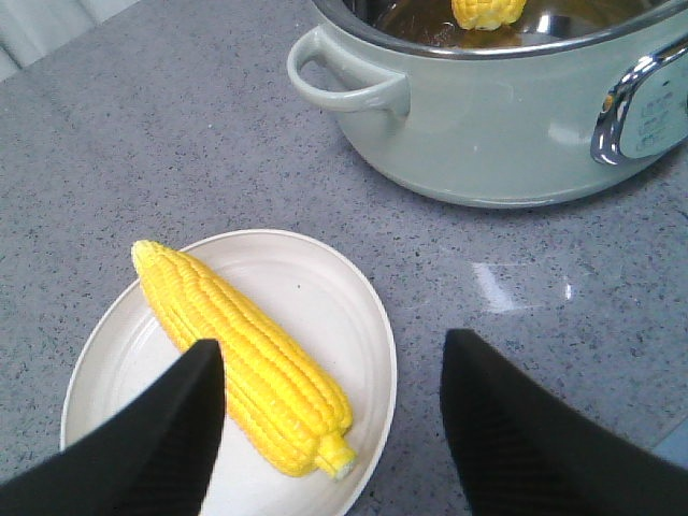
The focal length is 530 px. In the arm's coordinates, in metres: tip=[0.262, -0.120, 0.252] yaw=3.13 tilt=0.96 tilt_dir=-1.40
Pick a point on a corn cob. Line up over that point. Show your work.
Corn cob: pixel (290, 407)
Where the gripper would land: (413, 481)
Gap right in the picture ≈ -0.054 m
Gap up in the picture ≈ 0.029 m
Picture right, in the arm's axes = (cos(yaw), sin(yaw)) = (cos(3.13), sin(3.13)) = (-1.000, 0.012)
Picture up, in the arm's axes = (-sin(yaw), cos(yaw)) = (-0.012, -1.000)
Move = gap right × picture right + gap up × picture up = -0.054 × (-1.000, 0.012) + 0.029 × (-0.012, -1.000) = (0.054, -0.030) m
Goal = tip + move = (0.262, -0.120) + (0.054, -0.030) = (0.316, -0.150) m
Distance to move = √(0.054² + (-0.030)²) = 0.062 m
Already lined up (within 0.02 m)? 0.062 ≥ 0.02, so no
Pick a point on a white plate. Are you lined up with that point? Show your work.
White plate: pixel (299, 280)
Where the gripper would land: (413, 481)
Gap right in the picture ≈ -0.063 m
Gap up in the picture ≈ 0.120 m
Picture right, in the arm's axes = (cos(yaw), sin(yaw)) = (cos(3.13), sin(3.13)) = (-1.000, 0.012)
Picture up, in the arm's axes = (-sin(yaw), cos(yaw)) = (-0.012, -1.000)
Move = gap right × picture right + gap up × picture up = -0.063 × (-1.000, 0.012) + 0.120 × (-0.012, -1.000) = (0.062, -0.121) m
Goal = tip + move = (0.262, -0.120) + (0.062, -0.121) = (0.324, -0.241) m
Distance to move = √(0.062² + (-0.121)²) = 0.136 m
Lined up (within 0.02 m)? 0.136 ≥ 0.02, so no
